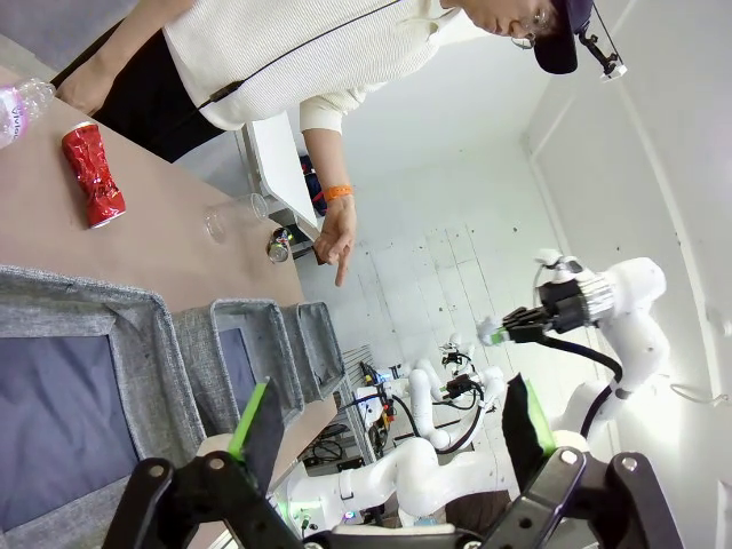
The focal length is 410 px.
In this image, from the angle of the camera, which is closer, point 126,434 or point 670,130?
point 126,434

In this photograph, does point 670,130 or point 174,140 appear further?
point 670,130

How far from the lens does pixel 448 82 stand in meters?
2.460

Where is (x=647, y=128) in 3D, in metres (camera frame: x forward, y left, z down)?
(1.753, -1.483, -0.813)

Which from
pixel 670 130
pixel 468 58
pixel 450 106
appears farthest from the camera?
pixel 450 106

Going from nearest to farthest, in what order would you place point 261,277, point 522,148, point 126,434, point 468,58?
point 126,434
point 261,277
point 468,58
point 522,148

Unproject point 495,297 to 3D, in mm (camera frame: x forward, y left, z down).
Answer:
(3576, -1123, 147)

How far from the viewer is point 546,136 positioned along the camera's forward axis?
3047 mm

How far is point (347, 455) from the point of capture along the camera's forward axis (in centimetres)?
219.7

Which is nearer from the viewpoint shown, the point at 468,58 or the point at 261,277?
the point at 261,277

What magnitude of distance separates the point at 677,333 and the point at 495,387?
4.000ft

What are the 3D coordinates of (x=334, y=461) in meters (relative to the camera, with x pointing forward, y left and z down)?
(2.117, 0.190, 0.982)

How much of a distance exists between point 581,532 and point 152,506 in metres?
4.404

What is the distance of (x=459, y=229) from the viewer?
143.59 inches

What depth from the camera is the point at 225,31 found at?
0.568 m

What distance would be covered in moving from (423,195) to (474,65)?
150.8 cm

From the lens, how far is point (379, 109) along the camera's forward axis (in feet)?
8.550

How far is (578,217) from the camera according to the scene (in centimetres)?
300.3

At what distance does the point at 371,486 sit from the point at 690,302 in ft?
6.551

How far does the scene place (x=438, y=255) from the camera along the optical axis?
11.987 feet

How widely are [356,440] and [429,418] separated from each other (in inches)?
15.29

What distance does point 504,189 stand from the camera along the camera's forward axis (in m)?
3.616

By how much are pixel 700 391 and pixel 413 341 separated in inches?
94.20
